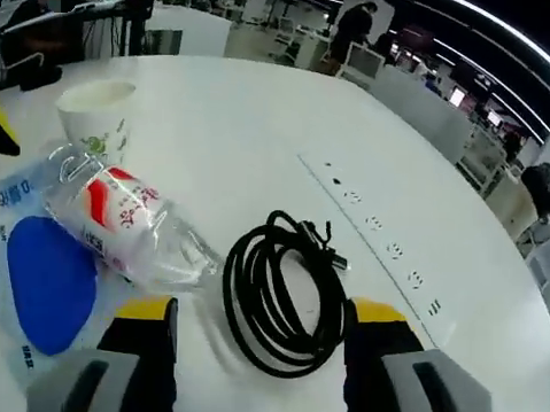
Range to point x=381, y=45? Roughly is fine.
2174 mm.
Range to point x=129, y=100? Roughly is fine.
155 mm.
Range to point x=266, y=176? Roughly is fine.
268 mm.
